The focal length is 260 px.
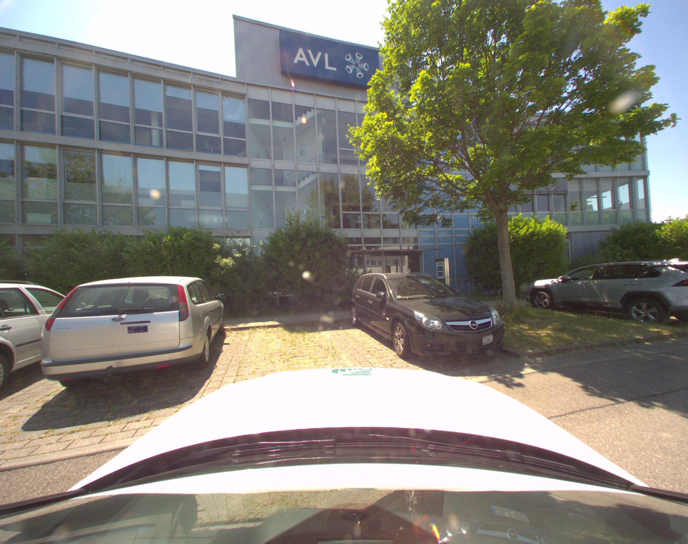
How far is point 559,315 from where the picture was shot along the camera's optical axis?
7.17 m

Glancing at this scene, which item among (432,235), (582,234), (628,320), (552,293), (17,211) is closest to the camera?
(628,320)

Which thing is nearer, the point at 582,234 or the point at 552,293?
the point at 552,293

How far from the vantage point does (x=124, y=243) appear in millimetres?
8979

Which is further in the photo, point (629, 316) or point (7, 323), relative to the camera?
point (629, 316)

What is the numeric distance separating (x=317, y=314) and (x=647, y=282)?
9.08 m

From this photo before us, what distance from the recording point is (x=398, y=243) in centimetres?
1759

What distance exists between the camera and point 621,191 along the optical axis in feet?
68.0

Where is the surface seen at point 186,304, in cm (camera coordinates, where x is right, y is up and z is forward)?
(-232, -47, 369)

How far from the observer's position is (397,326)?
456cm

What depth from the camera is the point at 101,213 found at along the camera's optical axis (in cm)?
1099

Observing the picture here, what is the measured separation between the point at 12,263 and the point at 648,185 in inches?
1285

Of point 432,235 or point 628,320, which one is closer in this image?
point 628,320

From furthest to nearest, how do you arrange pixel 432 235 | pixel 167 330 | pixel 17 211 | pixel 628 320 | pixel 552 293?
pixel 432 235 > pixel 17 211 > pixel 552 293 > pixel 628 320 > pixel 167 330

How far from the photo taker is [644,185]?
58.6 ft

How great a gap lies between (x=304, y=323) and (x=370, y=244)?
27.3ft

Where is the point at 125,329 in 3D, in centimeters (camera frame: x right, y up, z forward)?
(-272, -71, 314)

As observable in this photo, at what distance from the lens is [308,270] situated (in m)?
9.71

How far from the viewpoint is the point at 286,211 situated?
403 inches

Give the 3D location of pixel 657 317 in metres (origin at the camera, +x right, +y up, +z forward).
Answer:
(7.52, -1.13, 6.28)

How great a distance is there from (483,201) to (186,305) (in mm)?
7719

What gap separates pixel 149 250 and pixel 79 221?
5787 mm

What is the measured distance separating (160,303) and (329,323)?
4914 mm
